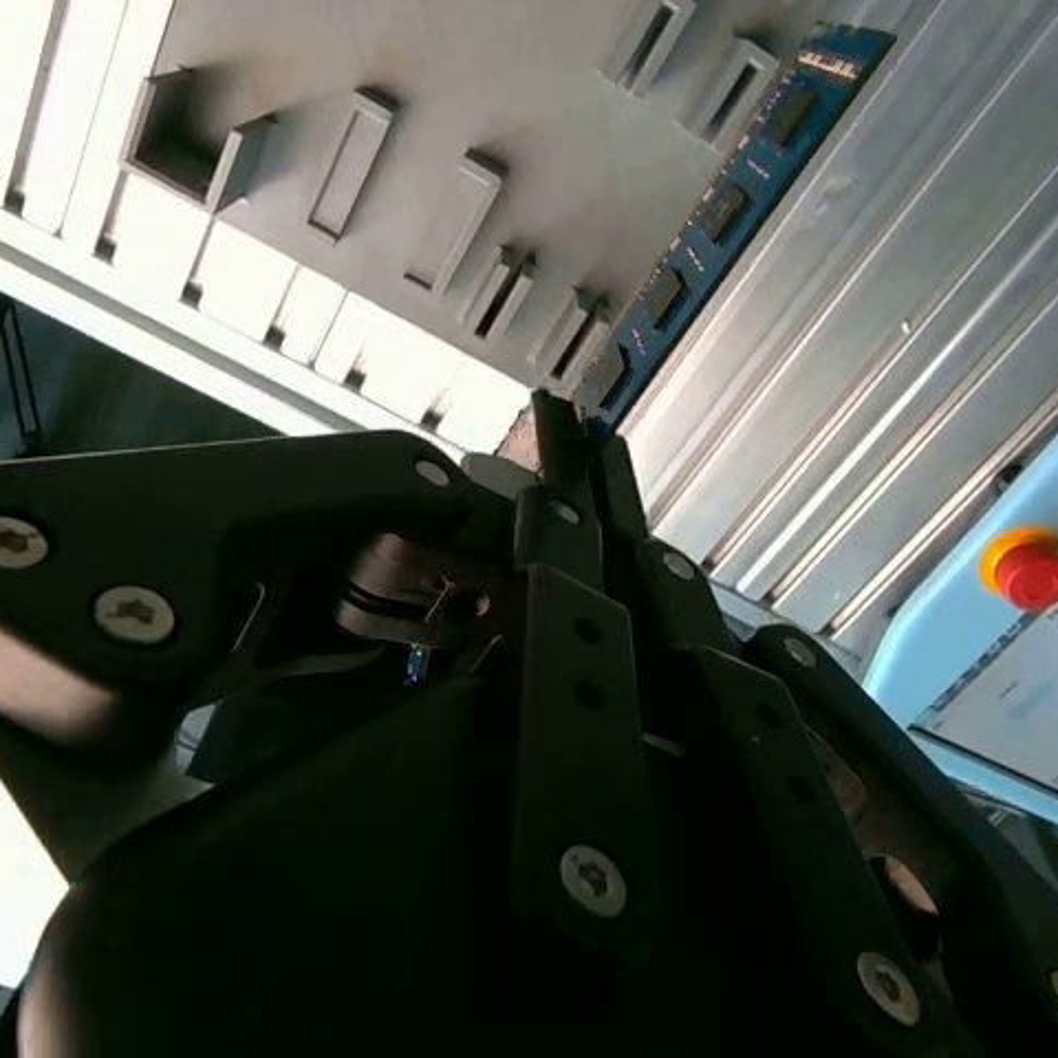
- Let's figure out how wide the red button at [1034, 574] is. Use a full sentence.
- Side to side, the width of the red button at [1034, 574] is about 28 mm.
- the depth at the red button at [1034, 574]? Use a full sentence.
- The red button at [1034, 574] is at a depth of 375 mm.
